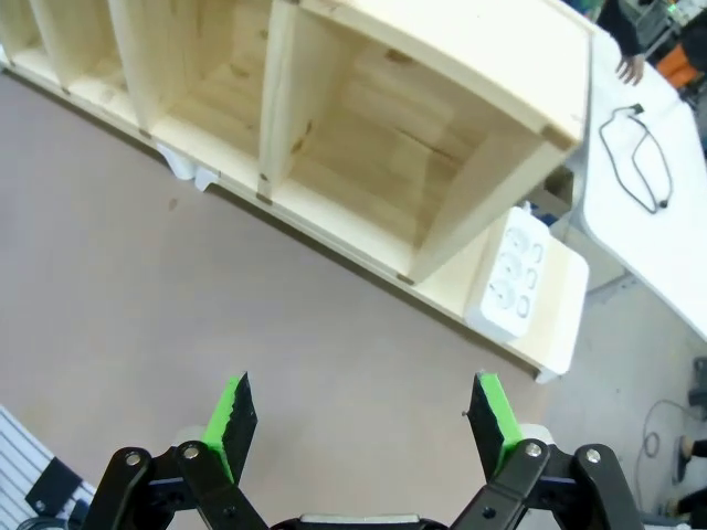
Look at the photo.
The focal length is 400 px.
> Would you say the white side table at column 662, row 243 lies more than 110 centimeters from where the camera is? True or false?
False.
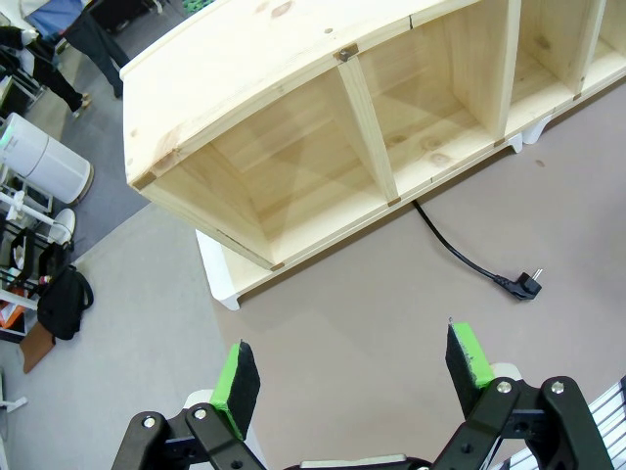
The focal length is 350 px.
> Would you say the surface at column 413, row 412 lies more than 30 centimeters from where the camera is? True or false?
True.
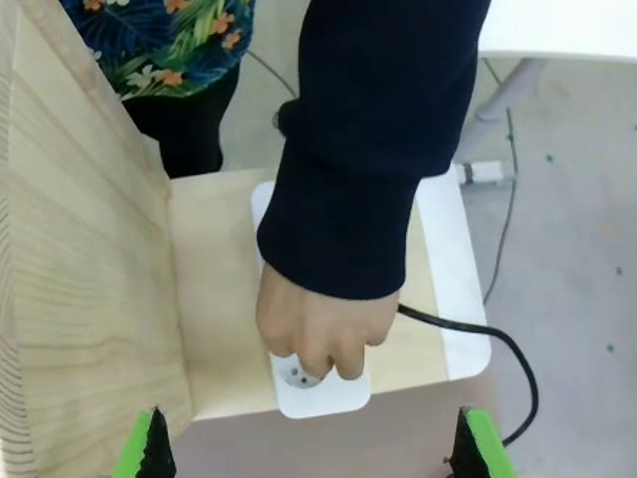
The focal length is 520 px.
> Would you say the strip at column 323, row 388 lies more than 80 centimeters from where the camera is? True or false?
False.
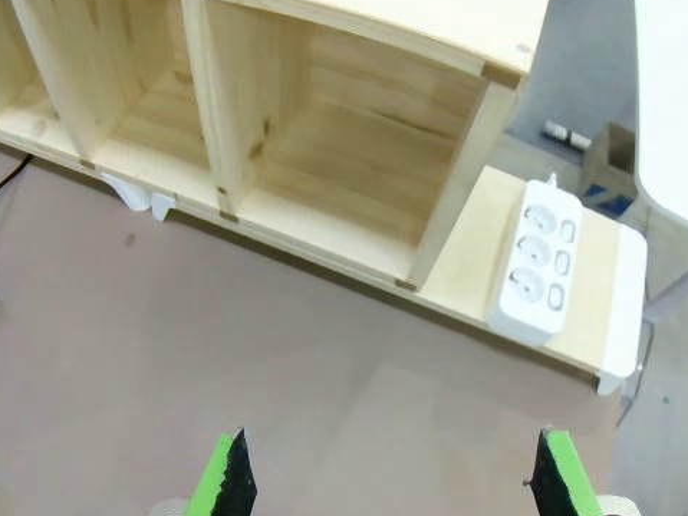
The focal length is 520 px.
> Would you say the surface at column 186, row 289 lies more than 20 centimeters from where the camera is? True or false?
True.
